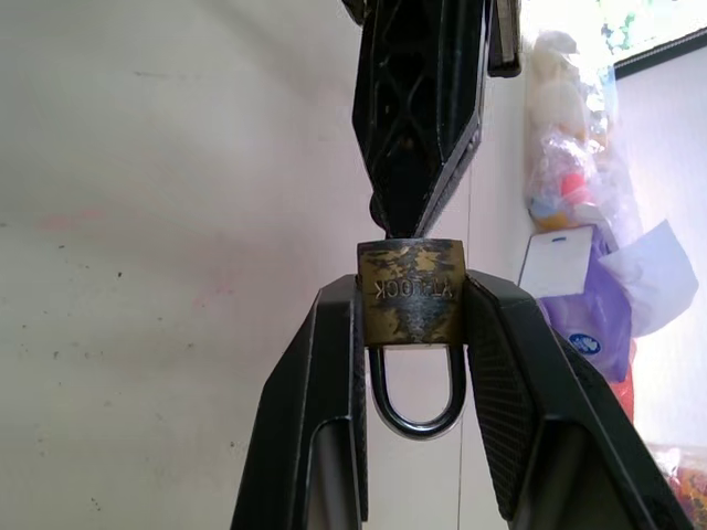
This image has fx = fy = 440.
The real-world distance between pixel column 130, row 435 and pixel column 649, row 257 is approximately thirty-eight centimetres.
The real-world distance between pixel column 170, row 399 and pixel column 420, row 303 is approximately ten centimetres.
The real-world distance between pixel column 60, row 216 and pixel column 348, row 381 is approximately eleven centimetres.
The front-to-back separation from pixel column 348, row 381 back to pixel column 60, row 216 is six centimetres.
The range from the camera to pixel column 170, row 399 is fourteen centimetres.
Seen from the camera, pixel column 130, row 435 lies at a depth of thirteen centimetres.
The distance from the camera to pixel column 420, row 303 is nine centimetres.
